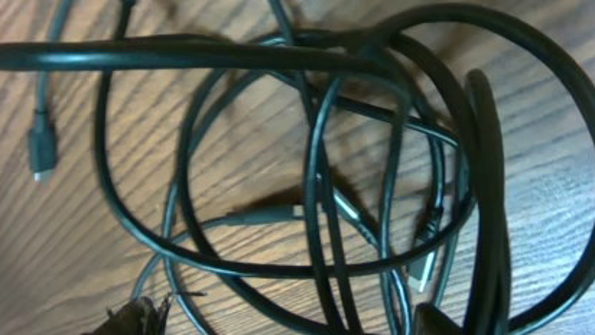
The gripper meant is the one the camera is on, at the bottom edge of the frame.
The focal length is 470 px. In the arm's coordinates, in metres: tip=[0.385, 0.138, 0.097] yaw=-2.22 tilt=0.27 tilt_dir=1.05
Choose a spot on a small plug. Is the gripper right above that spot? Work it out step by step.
Small plug: pixel (42, 135)
Spot straight below the gripper: (366, 127)
Gap right in the image ≈ -0.158 m
Gap up in the image ≈ -0.021 m
Image right, in the arm's axes = (cos(yaw), sin(yaw)) = (cos(-2.22), sin(-2.22)) = (-0.605, -0.797)
Image up, in the arm's axes = (-sin(yaw), cos(yaw)) = (0.797, -0.605)
Move = gap right × image right + gap up × image up = -0.158 × (-0.605, -0.797) + (-0.021) × (0.797, -0.605) = (0.079, 0.139) m
New position = tip + move = (0.385, 0.138) + (0.079, 0.139) = (0.464, 0.277) m
Distance to move = √(0.079² + 0.139²) = 0.160 m
Lined up (within 0.02 m)? 0.160 ≥ 0.02, so no
